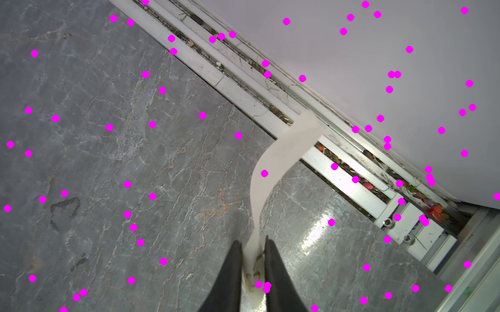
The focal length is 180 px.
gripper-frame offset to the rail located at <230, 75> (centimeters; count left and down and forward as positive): [3, -7, 19]
